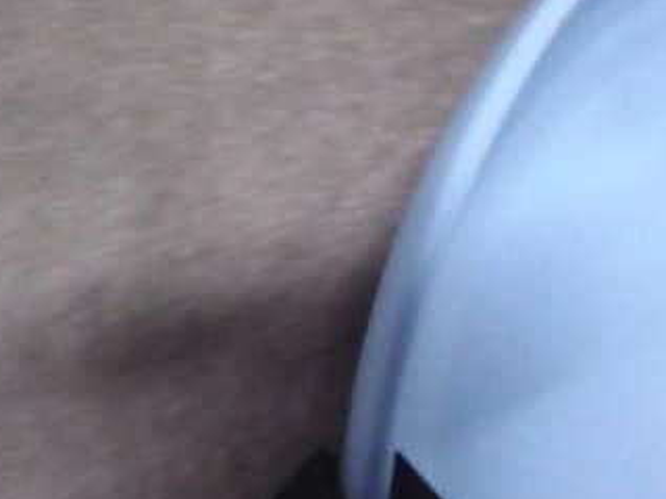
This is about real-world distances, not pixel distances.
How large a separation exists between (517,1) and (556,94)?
0.060 m

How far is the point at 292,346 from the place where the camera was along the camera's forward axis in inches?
6.30

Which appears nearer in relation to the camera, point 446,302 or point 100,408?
point 446,302

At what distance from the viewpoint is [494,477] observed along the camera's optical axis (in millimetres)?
133

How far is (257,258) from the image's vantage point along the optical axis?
0.159m

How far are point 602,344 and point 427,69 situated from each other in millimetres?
63

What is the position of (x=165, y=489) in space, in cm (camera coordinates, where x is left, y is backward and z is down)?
(2.7, -15.0, 3.8)

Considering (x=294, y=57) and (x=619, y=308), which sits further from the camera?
(x=294, y=57)

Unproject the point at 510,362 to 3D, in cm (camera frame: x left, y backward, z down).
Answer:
(-2.5, -13.3, 1.6)

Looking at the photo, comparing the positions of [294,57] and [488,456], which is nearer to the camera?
[488,456]

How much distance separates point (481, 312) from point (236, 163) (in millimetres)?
52

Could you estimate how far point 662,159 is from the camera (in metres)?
0.144

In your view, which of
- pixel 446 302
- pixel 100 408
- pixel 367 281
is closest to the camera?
pixel 446 302

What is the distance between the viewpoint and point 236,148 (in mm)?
158

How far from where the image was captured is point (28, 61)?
14.6cm

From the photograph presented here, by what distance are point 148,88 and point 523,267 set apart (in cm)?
6.7

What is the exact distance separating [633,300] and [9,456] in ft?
0.320

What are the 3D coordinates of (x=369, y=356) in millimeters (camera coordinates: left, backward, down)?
(-4, -103, 12)

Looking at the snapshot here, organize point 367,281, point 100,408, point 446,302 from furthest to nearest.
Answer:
point 367,281 > point 100,408 > point 446,302

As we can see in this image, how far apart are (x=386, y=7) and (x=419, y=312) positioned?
87 millimetres

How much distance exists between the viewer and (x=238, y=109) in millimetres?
159

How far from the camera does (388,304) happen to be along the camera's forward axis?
0.334 feet

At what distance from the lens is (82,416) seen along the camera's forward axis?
0.145m
